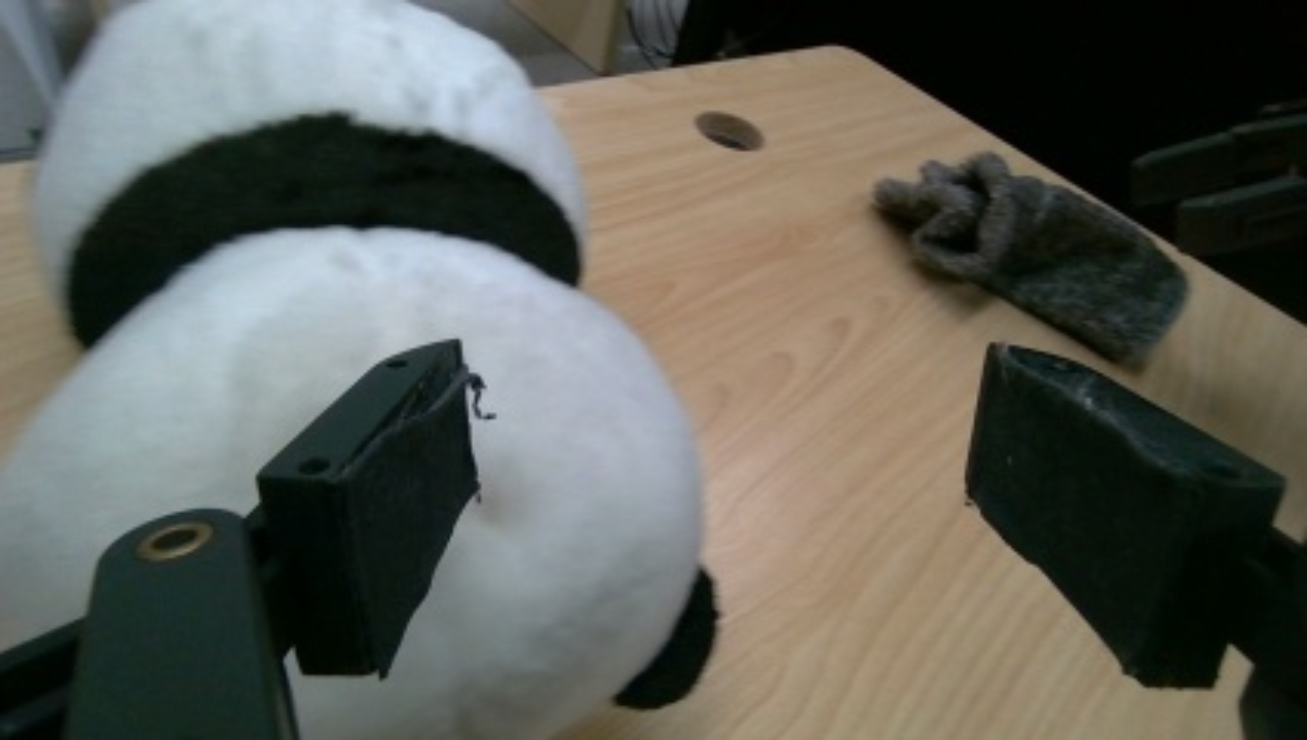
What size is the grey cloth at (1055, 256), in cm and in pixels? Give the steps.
True size: about 16.7 cm
Edges: (908, 182), (1172, 316)
Apparent size = sqrt((1172 - 908)^2 + (316 - 182)^2) = 296 px
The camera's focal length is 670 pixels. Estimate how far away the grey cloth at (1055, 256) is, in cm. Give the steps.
Depth = focal length * true size / apparent size = 670 * 16.7 / 296 = 37.8 cm
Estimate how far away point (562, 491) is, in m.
0.129
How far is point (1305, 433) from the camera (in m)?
0.374
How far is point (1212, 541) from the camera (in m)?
0.062
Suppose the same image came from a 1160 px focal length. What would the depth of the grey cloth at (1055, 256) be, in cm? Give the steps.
Depth = focal length * true size / apparent size = 1160 * 16.7 / 296 = 65.4 cm
